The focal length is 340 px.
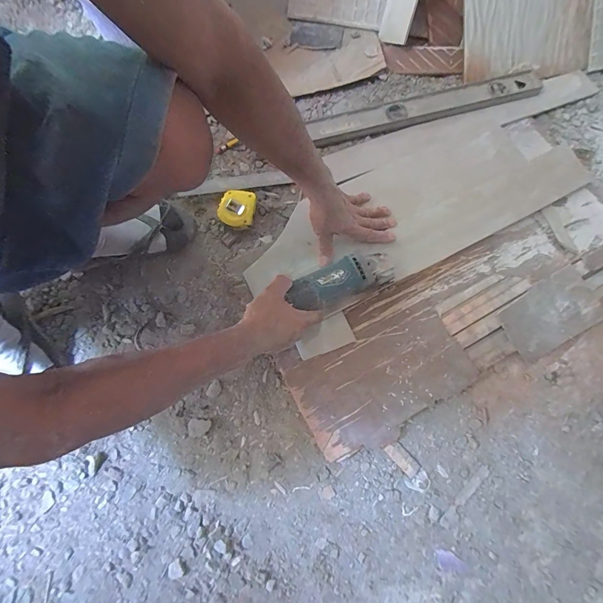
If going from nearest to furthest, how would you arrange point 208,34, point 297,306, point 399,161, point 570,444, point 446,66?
point 208,34 → point 297,306 → point 570,444 → point 399,161 → point 446,66

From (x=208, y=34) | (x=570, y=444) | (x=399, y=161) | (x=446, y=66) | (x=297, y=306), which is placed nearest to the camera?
(x=208, y=34)

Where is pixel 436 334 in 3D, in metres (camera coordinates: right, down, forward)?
(0.236, 0.057, 0.592)

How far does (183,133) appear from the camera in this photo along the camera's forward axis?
326 mm

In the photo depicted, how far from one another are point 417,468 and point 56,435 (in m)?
0.509

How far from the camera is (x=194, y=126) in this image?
1.139 ft

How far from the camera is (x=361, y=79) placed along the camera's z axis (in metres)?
0.763

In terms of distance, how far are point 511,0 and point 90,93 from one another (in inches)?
33.30

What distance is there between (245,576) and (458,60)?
1.083 m

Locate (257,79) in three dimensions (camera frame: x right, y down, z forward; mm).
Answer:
(-45, -224, 342)

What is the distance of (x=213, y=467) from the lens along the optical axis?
564 millimetres

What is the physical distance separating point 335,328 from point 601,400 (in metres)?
0.471

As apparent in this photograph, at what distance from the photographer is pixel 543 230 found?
0.646 m

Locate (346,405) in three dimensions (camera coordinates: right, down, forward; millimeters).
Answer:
(76, 175, 568)

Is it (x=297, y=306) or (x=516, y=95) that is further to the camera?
(x=516, y=95)

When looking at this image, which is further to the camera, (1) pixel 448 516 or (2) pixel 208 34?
(1) pixel 448 516

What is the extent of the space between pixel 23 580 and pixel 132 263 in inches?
20.96

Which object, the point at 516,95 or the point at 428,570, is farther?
the point at 516,95

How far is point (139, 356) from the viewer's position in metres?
0.356

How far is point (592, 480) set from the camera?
1.818 ft

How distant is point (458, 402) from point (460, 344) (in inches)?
3.90

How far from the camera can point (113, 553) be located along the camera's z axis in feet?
1.735

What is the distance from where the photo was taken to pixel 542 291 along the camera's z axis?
61.1cm
